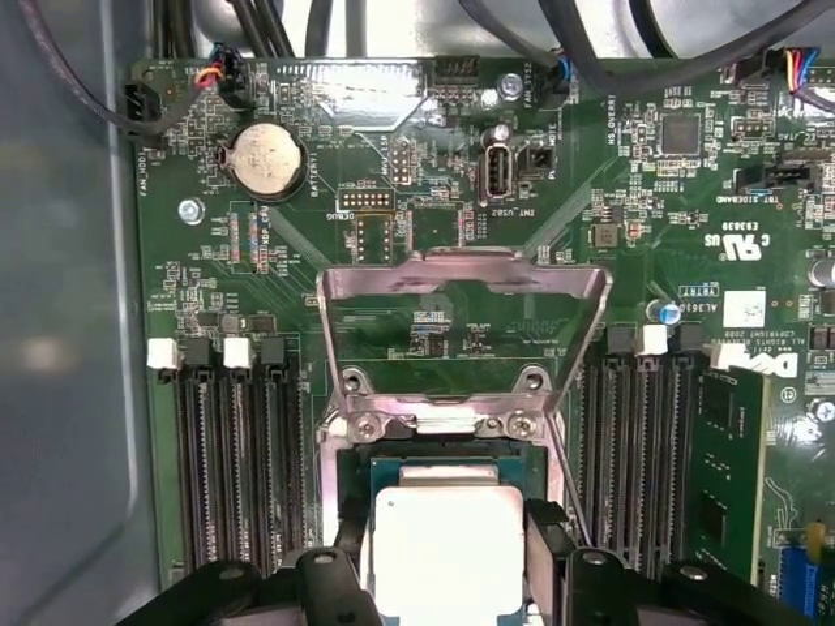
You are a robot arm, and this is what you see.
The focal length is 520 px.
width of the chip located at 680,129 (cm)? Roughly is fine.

1 cm

